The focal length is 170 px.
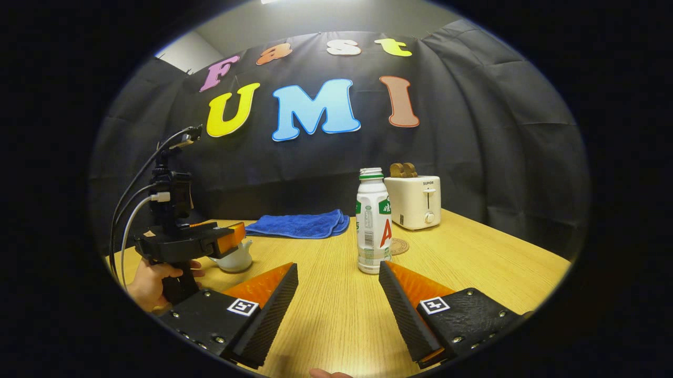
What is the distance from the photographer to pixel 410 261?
0.885ft

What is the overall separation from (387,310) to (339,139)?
59.9 centimetres

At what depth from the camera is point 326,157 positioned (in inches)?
24.01

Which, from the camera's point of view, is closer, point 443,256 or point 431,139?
point 443,256

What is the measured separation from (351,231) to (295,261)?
0.720ft

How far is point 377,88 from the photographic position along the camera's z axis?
57.7 cm

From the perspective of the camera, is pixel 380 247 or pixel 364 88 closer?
pixel 380 247

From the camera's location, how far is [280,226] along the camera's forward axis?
48.1 centimetres

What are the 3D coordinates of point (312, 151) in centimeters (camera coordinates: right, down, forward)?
(-9.7, -17.4, 60.5)

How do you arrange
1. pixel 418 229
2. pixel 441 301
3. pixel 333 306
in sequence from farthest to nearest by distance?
pixel 418 229 > pixel 333 306 > pixel 441 301

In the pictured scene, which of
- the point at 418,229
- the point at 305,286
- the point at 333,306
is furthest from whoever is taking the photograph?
the point at 418,229

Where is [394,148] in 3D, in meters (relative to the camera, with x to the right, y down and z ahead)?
(0.222, -0.198, 0.616)

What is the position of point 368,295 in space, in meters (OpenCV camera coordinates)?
(0.043, 0.161, 0.187)

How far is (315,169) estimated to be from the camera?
24.26 inches

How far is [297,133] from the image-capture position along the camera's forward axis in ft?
1.938

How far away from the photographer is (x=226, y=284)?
0.206m

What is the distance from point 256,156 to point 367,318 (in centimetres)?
67.8

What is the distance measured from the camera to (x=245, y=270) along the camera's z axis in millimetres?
267

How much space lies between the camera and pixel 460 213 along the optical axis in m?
0.623

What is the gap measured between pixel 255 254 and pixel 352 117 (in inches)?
24.15

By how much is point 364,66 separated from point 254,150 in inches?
26.25

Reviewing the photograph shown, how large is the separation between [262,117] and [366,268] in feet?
2.308

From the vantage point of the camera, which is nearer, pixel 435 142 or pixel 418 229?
pixel 418 229
